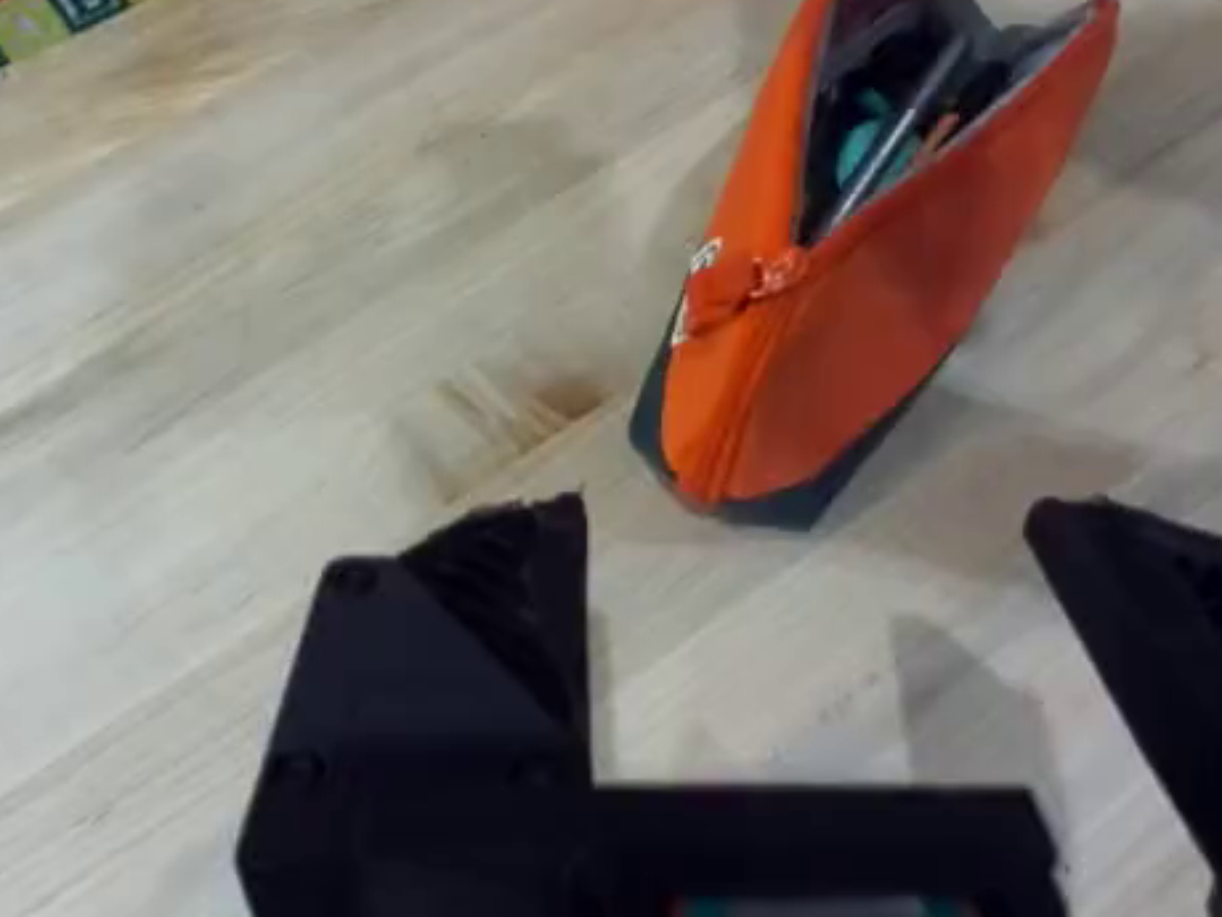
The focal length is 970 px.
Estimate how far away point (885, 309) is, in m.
0.314
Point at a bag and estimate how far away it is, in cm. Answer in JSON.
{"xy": [877, 277], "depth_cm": 30.6}
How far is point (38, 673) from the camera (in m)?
0.343
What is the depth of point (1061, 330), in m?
0.378
